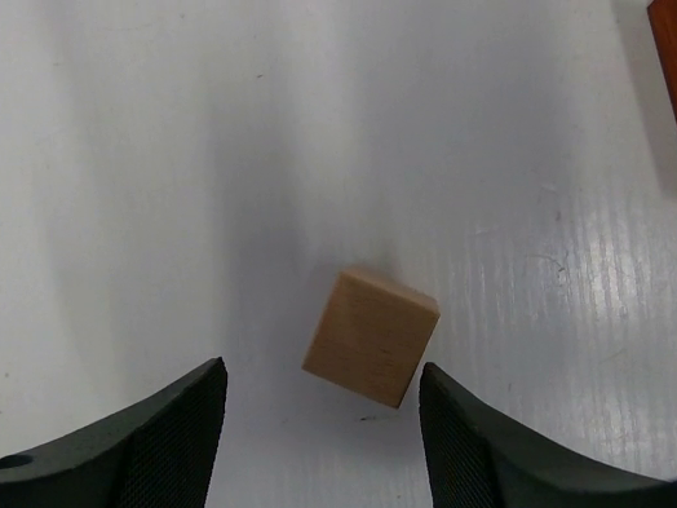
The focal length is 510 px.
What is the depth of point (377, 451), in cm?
17.5
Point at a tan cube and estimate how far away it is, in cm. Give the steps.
Location: (377, 323)
Opposite edges: (323, 314), (420, 356)
Size in pixels = sqrt((420 - 323)^2 + (356 - 314)^2) = 106 px
Real size ≈ 2.9 cm
Distance = focal length * real size / size in pixels = 510 * 2.9 / 106 = 14.0 cm
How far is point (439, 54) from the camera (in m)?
0.152
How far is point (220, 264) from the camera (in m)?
0.172
